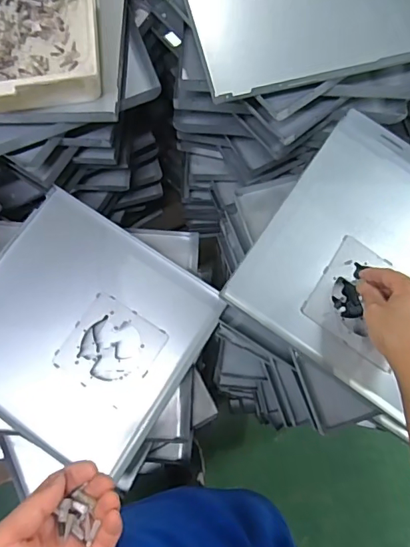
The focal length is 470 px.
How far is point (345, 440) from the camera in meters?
1.249

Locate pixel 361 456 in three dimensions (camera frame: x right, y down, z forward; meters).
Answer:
(0.395, 0.459, 1.232)

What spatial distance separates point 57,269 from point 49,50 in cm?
32.8

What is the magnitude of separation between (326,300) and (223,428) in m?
0.801

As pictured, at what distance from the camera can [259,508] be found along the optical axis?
55.6 centimetres

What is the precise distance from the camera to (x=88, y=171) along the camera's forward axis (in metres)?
0.872

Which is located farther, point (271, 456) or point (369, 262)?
point (271, 456)

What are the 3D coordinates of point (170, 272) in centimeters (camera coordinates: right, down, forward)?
(-5.4, -0.3, 73.4)

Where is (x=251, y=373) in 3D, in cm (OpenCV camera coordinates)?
(7.5, 15.8, 76.2)

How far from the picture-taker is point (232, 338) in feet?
2.369

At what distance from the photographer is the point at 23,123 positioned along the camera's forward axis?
660mm

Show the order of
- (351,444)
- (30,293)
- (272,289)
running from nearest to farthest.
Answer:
1. (272,289)
2. (30,293)
3. (351,444)

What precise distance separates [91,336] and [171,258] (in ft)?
0.580

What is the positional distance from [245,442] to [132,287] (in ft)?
2.440

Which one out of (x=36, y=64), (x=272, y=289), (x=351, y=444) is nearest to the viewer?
(x=272, y=289)

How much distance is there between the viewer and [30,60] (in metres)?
0.651

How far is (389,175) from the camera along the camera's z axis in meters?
0.655

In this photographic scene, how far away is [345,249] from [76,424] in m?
0.453

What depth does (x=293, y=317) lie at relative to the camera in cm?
58.6

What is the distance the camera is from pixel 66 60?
65.1cm

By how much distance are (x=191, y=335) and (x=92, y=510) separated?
1.153ft

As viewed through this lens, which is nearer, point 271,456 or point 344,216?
point 344,216
